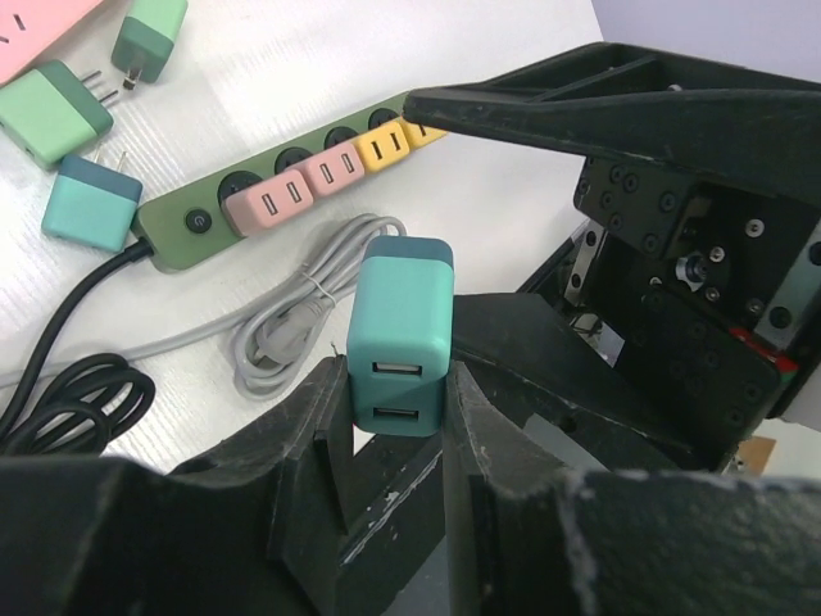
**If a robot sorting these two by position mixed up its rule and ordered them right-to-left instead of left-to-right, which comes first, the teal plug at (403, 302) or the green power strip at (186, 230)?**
The teal plug

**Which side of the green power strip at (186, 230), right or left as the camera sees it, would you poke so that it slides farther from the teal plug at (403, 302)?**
Right

